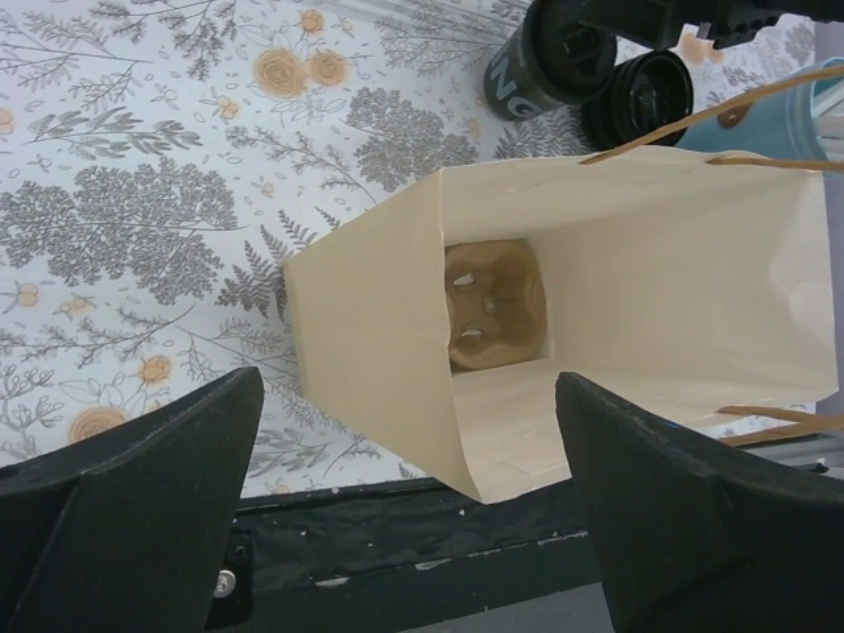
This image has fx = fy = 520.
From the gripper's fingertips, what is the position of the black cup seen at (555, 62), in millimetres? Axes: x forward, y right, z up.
(246, 112, 217)
